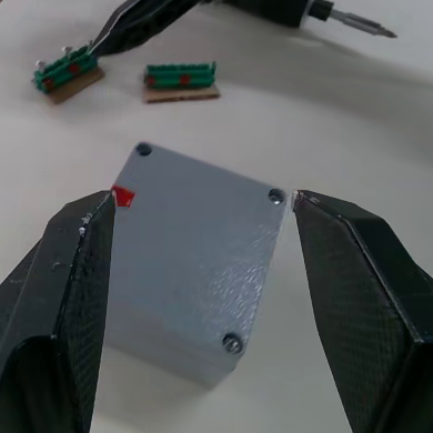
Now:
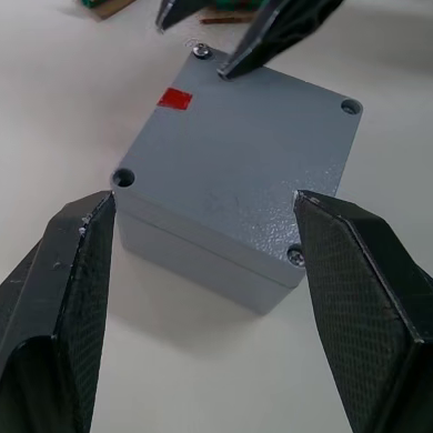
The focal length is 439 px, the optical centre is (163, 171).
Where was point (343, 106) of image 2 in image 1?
[270, 194]
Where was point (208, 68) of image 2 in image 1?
[149, 163]
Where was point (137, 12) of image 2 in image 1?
[89, 98]
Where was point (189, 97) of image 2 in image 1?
[131, 194]
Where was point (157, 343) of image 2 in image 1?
[114, 422]
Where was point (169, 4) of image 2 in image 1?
moved
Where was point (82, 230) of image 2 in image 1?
on the gripper
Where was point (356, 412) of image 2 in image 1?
on the gripper
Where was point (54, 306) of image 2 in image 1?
on the gripper
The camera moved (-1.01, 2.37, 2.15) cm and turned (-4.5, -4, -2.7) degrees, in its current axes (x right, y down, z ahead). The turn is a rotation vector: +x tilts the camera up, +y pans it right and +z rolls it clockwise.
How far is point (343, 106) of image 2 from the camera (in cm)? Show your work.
In image 1: (270, 194)
Lens distortion: small
Corrected for the turn = (270, 194) rotated by (4.5, 4, 2.7) degrees = (302, 165)
Parallax in y = 165 - 106 = 59 px
Pixels from centre = 165 - 171 = -6 px
Depth = (focal length × move down - pixels from centre × move ahead) / parallax = (439 × 2.37 - (-6) × 2.15) / 59 = (1040.43 - (-12.9)) / 59 = 1053.33 / 59 = 17.9 cm
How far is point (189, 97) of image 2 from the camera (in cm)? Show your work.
In image 1: (131, 194)
Lens distortion: small
Corrected for the turn = (131, 194) rotated by (4.5, 4, 2.7) degrees = (161, 159)
Parallax in y = 159 - 97 = 62 px
Pixels from centre = 159 - 171 = -12 px
Depth = (focal length × move down - pixels from centre × move ahead) / parallax = (439 × 2.37 - (-12) × 2.15) / 62 = (1040.43 - (-25.8)) / 62 = 1066.23 / 62 = 17.2 cm
